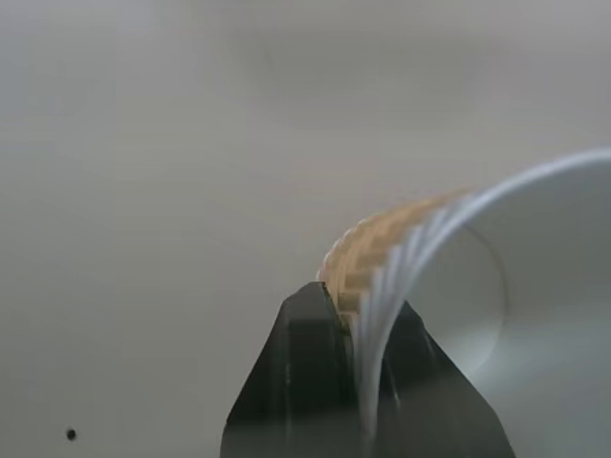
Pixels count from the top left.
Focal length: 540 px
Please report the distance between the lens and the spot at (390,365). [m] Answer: About 0.067 m.
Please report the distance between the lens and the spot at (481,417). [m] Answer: About 0.065 m.
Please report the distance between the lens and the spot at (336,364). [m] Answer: About 0.067 m.
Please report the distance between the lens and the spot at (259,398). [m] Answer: About 0.065 m.
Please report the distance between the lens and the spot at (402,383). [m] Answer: About 0.066 m.
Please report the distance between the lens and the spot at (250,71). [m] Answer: About 0.166 m.
